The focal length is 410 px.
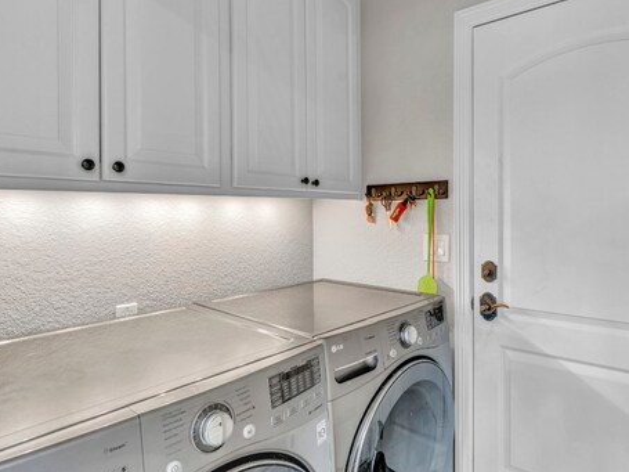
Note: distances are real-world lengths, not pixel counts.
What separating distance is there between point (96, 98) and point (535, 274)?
4.93 ft

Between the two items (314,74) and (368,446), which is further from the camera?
(314,74)

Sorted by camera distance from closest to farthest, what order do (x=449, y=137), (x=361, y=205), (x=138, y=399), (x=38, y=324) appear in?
(x=138, y=399)
(x=38, y=324)
(x=449, y=137)
(x=361, y=205)

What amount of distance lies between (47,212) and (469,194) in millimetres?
1470

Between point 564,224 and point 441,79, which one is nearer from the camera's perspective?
point 564,224

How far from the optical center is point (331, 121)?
5.79ft

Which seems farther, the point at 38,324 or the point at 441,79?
the point at 441,79

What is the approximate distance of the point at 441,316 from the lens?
163 cm

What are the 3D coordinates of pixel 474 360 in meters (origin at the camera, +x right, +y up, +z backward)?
(0.64, -0.49, -1.62)

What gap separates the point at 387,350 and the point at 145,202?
1.02 meters

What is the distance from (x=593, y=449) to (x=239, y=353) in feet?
4.04

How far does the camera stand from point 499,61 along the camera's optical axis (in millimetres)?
1480

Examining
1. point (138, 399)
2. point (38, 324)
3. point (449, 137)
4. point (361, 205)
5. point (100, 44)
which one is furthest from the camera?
point (361, 205)

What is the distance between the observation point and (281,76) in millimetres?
1543

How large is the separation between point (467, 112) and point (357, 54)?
2.08ft

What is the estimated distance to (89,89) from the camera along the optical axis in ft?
3.62

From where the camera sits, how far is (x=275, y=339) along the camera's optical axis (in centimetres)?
121

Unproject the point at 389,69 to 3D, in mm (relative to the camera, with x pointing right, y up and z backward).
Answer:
(343, 757, -1813)

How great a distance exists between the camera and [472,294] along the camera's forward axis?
1619 millimetres

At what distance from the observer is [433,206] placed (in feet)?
5.53

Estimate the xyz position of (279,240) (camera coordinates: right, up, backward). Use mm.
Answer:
(-163, -16, -2031)

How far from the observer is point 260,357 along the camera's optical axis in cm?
106

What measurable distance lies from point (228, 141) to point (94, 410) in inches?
34.8
